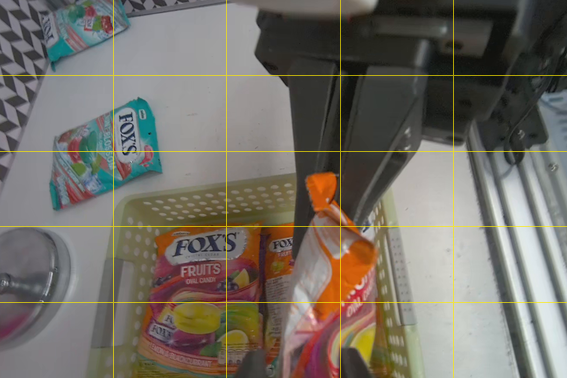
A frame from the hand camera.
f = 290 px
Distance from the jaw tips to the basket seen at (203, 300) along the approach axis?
16.3cm
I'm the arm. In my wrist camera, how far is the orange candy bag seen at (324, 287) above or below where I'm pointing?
1.7cm up
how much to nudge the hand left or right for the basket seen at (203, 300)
8.7cm to the left
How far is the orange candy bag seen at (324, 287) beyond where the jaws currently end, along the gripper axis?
1.1cm
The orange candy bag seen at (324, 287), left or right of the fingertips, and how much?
1.3cm to the right
